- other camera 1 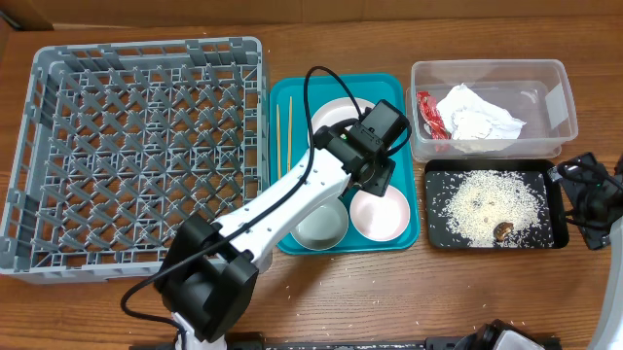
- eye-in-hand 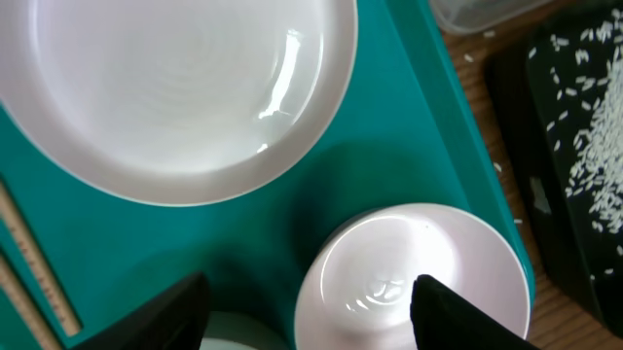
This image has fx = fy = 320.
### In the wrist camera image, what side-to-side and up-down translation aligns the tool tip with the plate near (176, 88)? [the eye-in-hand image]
left 7.8 cm; up 3.7 cm

